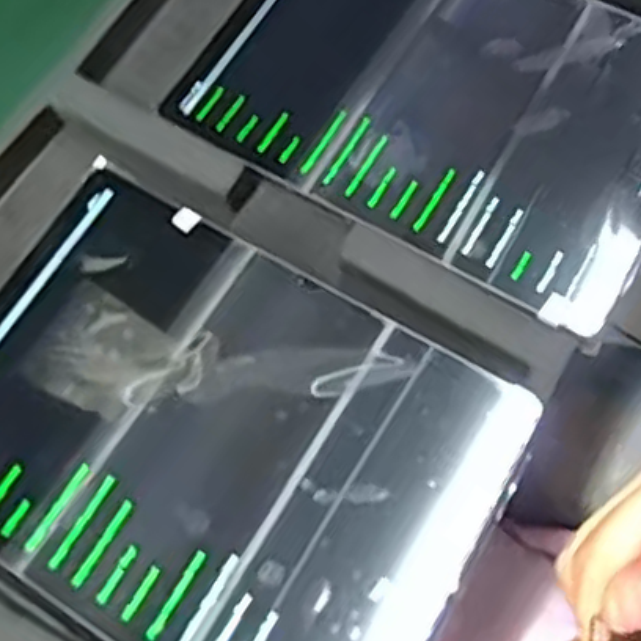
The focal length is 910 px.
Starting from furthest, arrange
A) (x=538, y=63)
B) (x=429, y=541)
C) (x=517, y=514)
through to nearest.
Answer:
(x=517, y=514) → (x=538, y=63) → (x=429, y=541)

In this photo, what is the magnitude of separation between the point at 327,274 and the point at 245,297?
39 millimetres

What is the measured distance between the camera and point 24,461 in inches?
17.54

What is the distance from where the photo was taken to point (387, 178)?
0.449 m

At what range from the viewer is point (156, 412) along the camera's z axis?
43.7cm

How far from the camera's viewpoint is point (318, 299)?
1.428 ft

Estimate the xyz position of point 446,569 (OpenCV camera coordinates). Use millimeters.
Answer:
(53, 99, 389)

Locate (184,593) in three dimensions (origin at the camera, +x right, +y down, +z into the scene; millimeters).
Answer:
(-53, 109, 414)

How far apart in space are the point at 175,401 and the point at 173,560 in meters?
0.066

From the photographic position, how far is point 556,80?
445mm

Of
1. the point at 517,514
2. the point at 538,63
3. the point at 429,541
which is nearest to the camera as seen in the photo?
the point at 429,541

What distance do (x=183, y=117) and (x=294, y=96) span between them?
0.058 m

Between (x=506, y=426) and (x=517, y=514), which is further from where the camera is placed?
(x=517, y=514)

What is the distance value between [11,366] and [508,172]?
0.249 m

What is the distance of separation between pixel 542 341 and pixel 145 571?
19.3 cm

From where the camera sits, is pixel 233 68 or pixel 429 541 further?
pixel 233 68

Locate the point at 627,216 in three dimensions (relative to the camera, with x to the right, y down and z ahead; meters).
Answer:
(0.144, -0.048, 0.415)

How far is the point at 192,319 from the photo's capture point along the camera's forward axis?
1.476ft

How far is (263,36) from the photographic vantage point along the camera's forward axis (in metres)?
0.486

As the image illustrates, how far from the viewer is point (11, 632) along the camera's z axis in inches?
16.57

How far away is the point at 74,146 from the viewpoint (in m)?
0.491

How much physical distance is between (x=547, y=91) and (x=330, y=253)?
0.137 m
